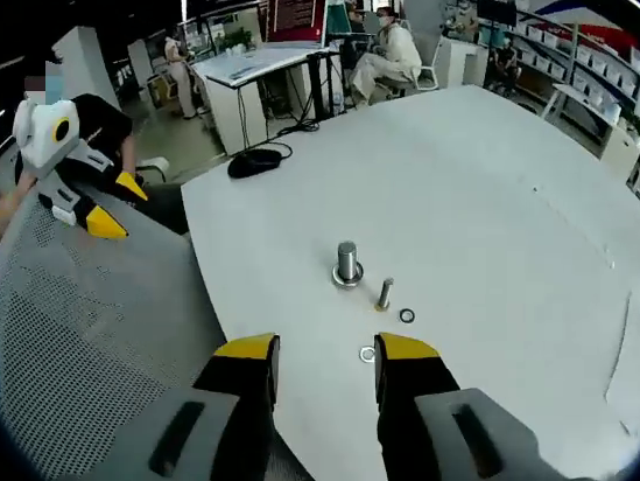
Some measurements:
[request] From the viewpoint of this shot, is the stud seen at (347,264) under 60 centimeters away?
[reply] yes
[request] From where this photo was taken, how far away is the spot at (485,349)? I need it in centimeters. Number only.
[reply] 21.8
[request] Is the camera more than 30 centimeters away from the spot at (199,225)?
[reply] yes
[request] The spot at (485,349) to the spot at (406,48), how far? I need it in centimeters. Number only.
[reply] 238.6
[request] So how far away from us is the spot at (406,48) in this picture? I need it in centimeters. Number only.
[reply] 161.7
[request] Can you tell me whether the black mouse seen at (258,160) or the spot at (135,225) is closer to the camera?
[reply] spot at (135,225)
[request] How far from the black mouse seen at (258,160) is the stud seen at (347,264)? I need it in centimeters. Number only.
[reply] 30.7
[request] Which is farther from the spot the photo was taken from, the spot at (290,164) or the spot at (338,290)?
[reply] spot at (290,164)
